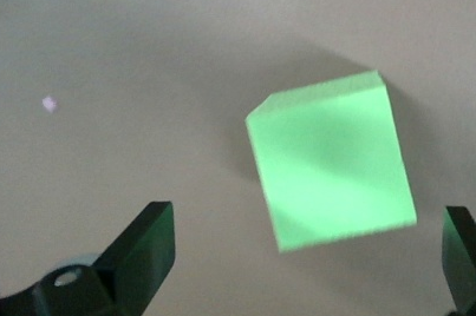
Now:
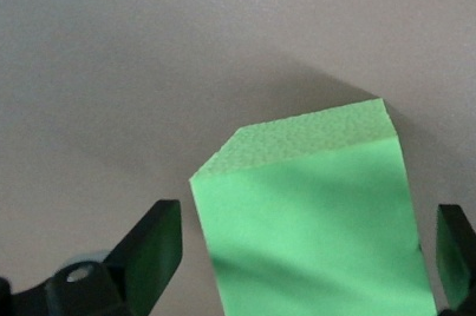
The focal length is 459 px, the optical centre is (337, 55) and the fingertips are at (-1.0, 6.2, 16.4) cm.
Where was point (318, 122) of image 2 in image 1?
[330, 85]
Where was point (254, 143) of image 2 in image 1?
[286, 98]
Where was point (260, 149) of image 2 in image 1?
[290, 101]
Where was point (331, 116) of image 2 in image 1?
[339, 81]
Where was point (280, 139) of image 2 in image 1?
[303, 96]
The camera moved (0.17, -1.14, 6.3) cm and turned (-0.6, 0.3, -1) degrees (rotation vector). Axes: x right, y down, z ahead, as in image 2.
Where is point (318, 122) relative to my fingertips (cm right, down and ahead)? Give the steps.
Same point in image 1: (330, 85)
Lens distortion: small
Corrected for the turn = (330, 85) rotated by (0.6, -0.3, 1) degrees = (327, 80)
Disparity in y = 80 - 122 = -42 px
Pixels from centre = 80 - 55 = 25 px
Depth = (focal length × move down - pixels from centre × move ahead) / disparity = (459 × (-1.14) - 25 × 6.3) / (-42) = (-523.26 - 157.5) / (-42) = -680.76 / (-42) = 16.2 cm
Right of the camera = (x - centre x) × depth / focal length = (318 - 337) × 16.2 / 459 = -0.7 cm
Down from the camera = (y - centre y) × depth / focal length = (122 - 55) × 16.2 / 459 = 2.4 cm
From the fingertips = (right, down, depth) - fingertips = (-0.7, 2.4, 16.2) - (-1.0, 6.2, 16.4) = (0.3, -3.8, -0.2) cm
Would closing now pinch that exact spot? no
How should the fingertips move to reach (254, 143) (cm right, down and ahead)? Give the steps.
Same point in image 1: (286, 98)
Lens distortion: small
Corrected for the turn = (286, 98) rotated by (0.6, -0.3, 1) degrees = (283, 92)
Disparity in y = 92 - 143 = -51 px
Pixels from centre = 92 - 55 = 37 px
Depth = (focal length × move down - pixels from centre × move ahead) / disparity = (459 × (-1.14) - 37 × 6.3) / (-51) = (-523.26 - 233.1) / (-51) = -756.36 / (-51) = 14.8 cm
Right of the camera = (x - centre x) × depth / focal length = (254 - 337) × 14.8 / 459 = -2.7 cm
Down from the camera = (y - centre y) × depth / focal length = (143 - 55) × 14.8 / 459 = 2.8 cm
From the fingertips = (right, down, depth) - fingertips = (-2.7, 2.8, 14.8) - (-1.0, 6.2, 16.4) = (-1.7, -3.4, -1.6) cm
Would closing now pinch that exact spot? no
